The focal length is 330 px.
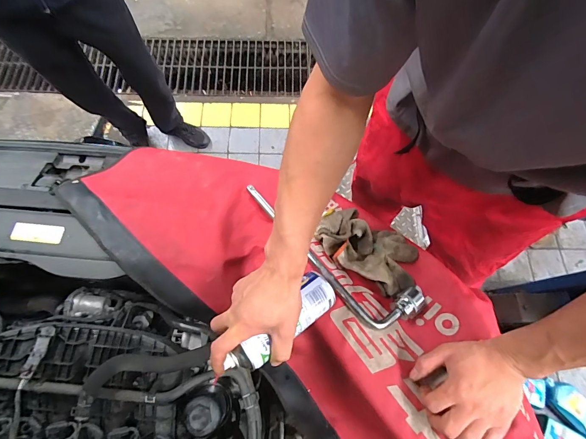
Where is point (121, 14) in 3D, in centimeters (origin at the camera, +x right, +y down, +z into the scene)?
(-48.8, -58.1, 91.4)

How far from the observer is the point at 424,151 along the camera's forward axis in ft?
1.83

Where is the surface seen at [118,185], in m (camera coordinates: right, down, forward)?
(-0.329, -0.065, 0.607)

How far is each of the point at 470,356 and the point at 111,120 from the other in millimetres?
1349

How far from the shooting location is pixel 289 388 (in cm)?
59.7

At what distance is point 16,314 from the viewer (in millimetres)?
699

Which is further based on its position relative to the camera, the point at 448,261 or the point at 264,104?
the point at 264,104

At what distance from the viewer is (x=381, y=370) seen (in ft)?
1.69

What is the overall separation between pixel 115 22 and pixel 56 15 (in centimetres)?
17.1

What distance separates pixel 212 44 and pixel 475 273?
5.422ft

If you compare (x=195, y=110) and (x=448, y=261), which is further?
(x=195, y=110)

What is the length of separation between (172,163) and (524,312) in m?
1.18

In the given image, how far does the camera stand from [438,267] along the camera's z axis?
1.924 ft

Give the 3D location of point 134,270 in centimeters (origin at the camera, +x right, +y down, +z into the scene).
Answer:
(-26.7, 8.6, 54.2)

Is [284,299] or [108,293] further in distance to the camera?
[108,293]

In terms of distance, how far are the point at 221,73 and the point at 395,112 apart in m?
1.48

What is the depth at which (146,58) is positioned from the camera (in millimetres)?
1032

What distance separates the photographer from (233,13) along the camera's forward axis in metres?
1.76

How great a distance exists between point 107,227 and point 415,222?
1182 millimetres

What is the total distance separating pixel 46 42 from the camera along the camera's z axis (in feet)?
2.65

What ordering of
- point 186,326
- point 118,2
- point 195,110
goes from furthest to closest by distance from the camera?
point 195,110, point 118,2, point 186,326

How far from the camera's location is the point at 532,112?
25.4cm

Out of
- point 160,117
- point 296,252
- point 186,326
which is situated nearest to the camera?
point 296,252
